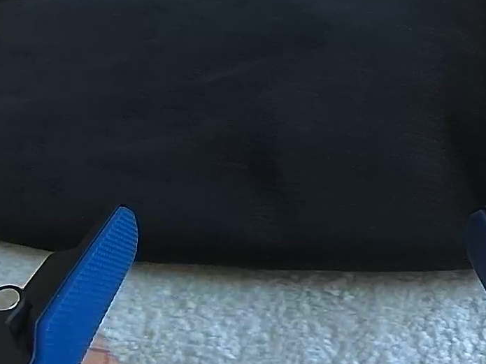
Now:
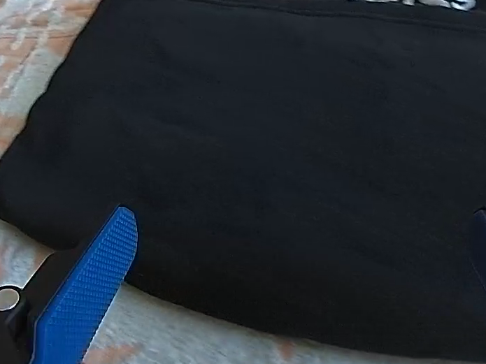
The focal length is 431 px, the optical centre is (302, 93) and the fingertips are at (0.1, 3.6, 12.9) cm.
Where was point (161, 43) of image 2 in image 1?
[0, 35]
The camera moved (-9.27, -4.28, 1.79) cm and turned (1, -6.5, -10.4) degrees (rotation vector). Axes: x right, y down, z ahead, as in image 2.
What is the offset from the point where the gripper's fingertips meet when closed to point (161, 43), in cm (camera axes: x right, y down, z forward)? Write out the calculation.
In image 1: (0, 35)
Lens distortion: too large to triangulate
Depth by eye ≈ 26.8 cm
Right of the camera ≈ -9.1 cm
Down from the camera ≈ -3.2 cm
Offset = (right, down, depth) − fingertips = (-9.1, -3.2, 26.8) − (0.1, 3.6, 12.9) = (-9.2, -6.8, 13.9) cm
Between the fingers? no
